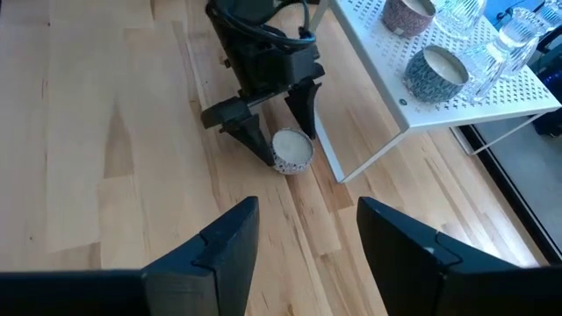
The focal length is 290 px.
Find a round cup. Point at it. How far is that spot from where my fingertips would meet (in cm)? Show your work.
Where the fingertips would meet: at (314, 207), depth ≈ 10.9 cm
Round cup: at (408, 14), depth ≈ 34.0 cm
Ahead = object depth - fingertip depth = 34.0 - 10.9 = 23.1 cm
Right of the fingertips ≈ 13.6 cm
Down from the fingertips ≈ -19.2 cm
Straight-line distance = √(ahead² + right² + down²) = √(23.1² + 13.6² + (-19.2)²) = 33.0 cm
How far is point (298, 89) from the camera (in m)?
0.40
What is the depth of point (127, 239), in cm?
29.6
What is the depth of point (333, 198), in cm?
40.1
